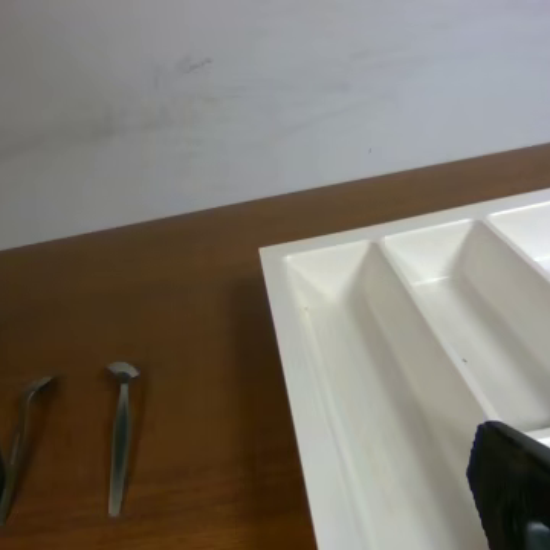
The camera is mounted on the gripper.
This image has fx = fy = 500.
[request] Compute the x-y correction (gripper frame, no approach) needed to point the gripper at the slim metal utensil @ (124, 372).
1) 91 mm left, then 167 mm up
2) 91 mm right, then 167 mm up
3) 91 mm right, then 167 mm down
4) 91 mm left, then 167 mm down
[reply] 4
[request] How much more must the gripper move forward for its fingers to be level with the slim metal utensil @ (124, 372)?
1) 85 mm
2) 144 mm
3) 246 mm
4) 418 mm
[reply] 3
